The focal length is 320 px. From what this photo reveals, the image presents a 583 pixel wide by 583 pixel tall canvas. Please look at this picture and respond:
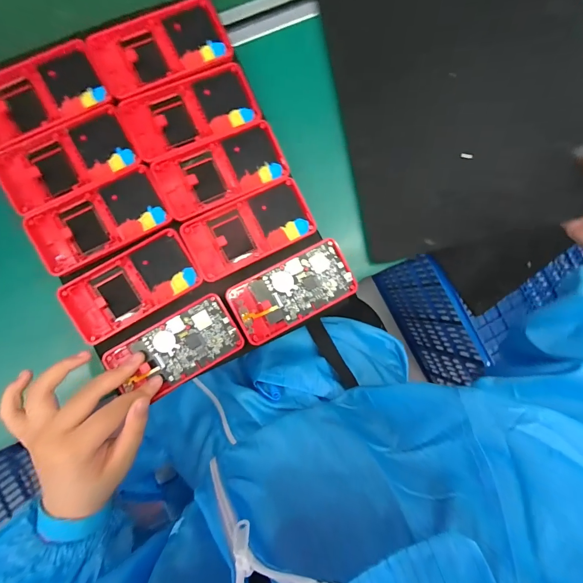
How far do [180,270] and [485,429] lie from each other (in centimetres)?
28.2

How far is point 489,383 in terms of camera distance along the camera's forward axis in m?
0.351

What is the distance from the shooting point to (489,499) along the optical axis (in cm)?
20.0

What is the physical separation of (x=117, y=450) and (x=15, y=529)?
110 millimetres

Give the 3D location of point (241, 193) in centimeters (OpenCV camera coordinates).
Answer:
(-4.9, -9.7, 31.5)

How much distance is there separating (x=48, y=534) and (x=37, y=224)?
0.881 feet

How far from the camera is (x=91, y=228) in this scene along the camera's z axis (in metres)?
0.326

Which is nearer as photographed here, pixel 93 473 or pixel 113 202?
pixel 93 473

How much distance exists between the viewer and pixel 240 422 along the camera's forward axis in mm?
403

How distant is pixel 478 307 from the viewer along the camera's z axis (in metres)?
0.746

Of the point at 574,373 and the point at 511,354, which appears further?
the point at 511,354

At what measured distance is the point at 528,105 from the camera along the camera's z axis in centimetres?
32.4

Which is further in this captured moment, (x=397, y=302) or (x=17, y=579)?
(x=397, y=302)

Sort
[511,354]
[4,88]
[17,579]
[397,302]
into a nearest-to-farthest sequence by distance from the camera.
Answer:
[17,579] → [4,88] → [511,354] → [397,302]

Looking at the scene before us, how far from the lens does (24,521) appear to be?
0.275 metres

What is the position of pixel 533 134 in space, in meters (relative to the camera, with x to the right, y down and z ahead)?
(0.247, -0.160, 0.326)

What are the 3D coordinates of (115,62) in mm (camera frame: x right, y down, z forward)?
(-165, -215, 301)

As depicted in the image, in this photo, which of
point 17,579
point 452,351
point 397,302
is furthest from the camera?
point 397,302

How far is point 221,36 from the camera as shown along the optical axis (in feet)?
1.045

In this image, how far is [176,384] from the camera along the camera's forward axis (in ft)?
1.010

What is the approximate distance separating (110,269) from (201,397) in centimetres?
22.6

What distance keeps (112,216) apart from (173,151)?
85 mm

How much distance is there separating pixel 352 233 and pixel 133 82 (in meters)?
0.268
